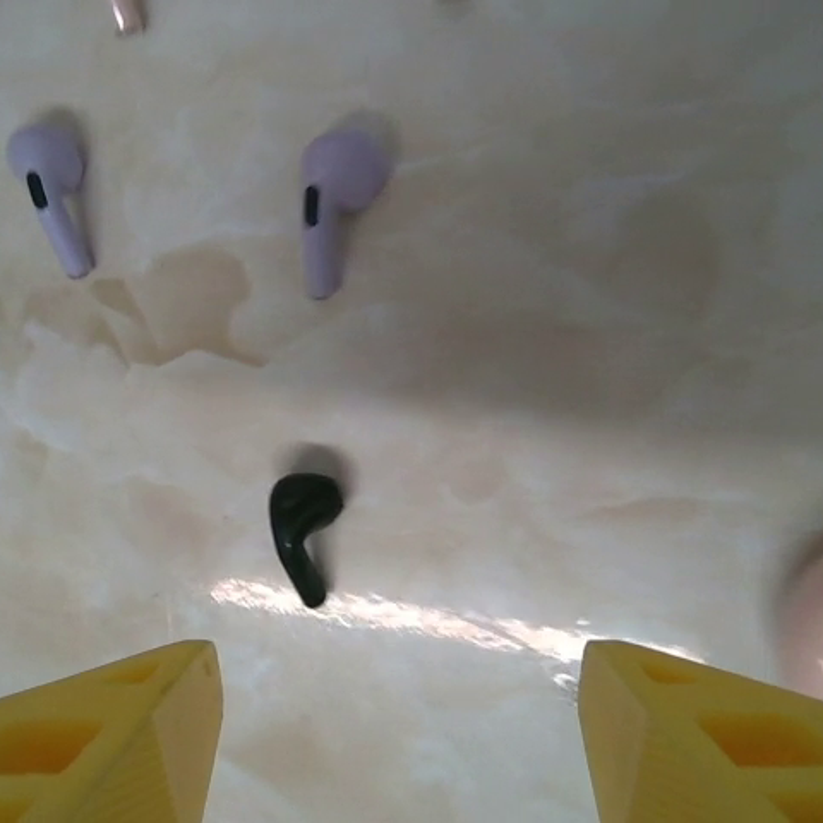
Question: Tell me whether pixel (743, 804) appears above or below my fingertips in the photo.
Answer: In the photo, pixel (743, 804) is below the fingertips.

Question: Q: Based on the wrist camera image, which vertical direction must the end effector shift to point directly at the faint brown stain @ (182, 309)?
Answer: Direction: up.

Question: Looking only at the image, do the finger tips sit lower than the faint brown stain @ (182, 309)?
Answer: Yes.

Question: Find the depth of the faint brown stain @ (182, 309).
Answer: The camera is 6.1 inches from the faint brown stain @ (182, 309).

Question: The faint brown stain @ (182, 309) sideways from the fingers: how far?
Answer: Estimate: 1.9 inches left.

